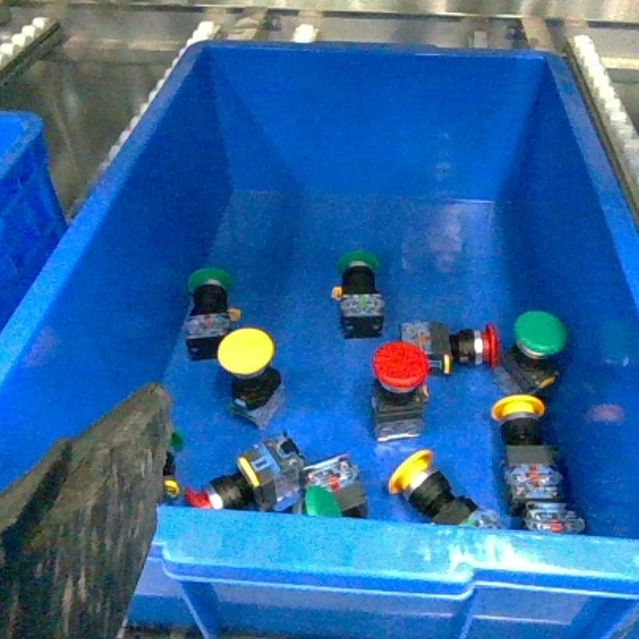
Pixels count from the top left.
Fingertips to the yellow button located at [244, 350]: how far in m? Answer in a sentence.
=> The gap is 0.366 m.
How far must I push the gripper forward so the fingertips line up with the red cap located at [399, 362] in m? Tell me briefly.
=> Looks like 0.270 m.
